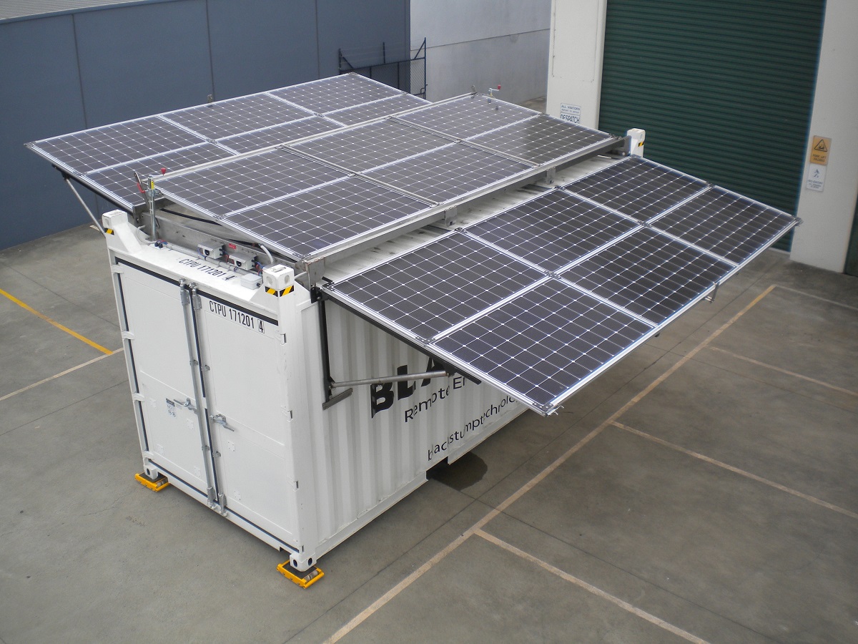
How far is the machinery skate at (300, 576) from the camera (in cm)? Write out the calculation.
Opposite edges: (276, 566), (323, 576)
Physical size ≈ 43.6 cm
Size in pixels = √((323 - 276)² + (576 - 566)²) = 48 px
Focal length ≈ 870 px
Depth = focal length · physical size / size in pixels = 870 · 43.6 / 48 = 790.2 cm
